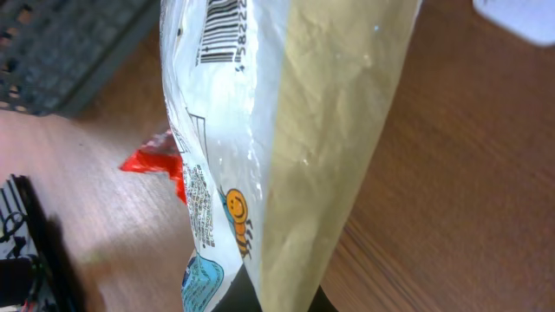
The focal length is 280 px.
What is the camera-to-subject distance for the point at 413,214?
0.27 m

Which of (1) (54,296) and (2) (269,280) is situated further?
(1) (54,296)

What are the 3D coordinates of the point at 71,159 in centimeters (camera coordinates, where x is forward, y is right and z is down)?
(47.3, -34.5, 0.8)

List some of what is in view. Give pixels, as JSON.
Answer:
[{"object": "barcode", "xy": [221, 30]}]

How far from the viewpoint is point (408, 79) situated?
0.30 meters

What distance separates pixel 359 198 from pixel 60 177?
48.8 centimetres

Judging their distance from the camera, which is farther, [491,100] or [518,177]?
[491,100]

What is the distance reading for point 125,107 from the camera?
45.4cm

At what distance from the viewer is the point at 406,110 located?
0.29 metres

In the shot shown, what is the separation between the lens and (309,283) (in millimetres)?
66

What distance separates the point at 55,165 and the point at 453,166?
0.59 metres

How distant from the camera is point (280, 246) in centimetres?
7.4

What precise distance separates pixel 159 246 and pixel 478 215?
1.180 ft

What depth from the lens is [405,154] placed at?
285 mm

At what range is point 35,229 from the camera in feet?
1.46

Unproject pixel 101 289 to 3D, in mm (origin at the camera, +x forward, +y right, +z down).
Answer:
(387, -240, 187)

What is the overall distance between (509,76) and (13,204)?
0.72 metres

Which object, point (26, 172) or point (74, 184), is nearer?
point (74, 184)
